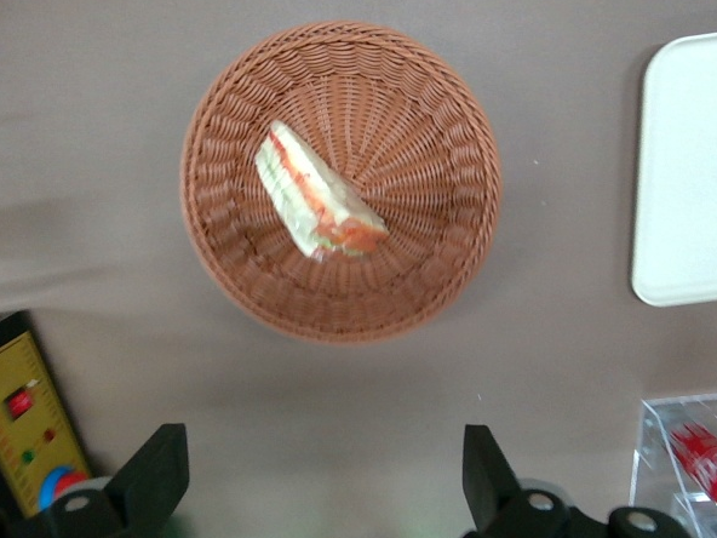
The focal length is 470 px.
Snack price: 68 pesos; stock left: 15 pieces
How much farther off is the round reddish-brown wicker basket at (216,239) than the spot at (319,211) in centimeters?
9.0 cm
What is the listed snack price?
68 pesos
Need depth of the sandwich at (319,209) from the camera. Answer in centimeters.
37.0 cm
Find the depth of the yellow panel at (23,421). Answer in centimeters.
49.6 cm
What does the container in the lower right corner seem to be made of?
It seems to be made of clear plastic or something similar.
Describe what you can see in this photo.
A wedge-shaped sandwich lies in a round woven basket on a plain surface, with a pale tray partly in view on the right. A yellow panel with coloured buttons is at the lower left, and a clear container holding something red is at the lower right. Two dark gripper fingers reach in from the bottom edge.
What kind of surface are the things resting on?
A plain, smooth greyish surface
